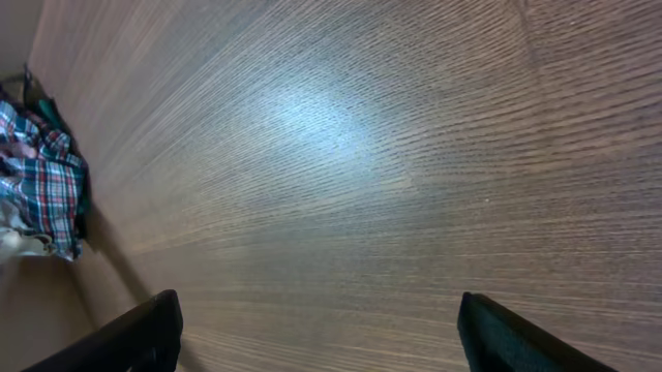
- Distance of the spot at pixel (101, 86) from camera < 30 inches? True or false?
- true
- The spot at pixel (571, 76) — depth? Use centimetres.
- approximately 14.4 centimetres
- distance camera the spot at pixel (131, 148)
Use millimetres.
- approximately 429 millimetres
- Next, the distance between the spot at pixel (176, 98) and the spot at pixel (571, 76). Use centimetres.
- approximately 32.2 centimetres
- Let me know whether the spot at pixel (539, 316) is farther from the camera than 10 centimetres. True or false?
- true
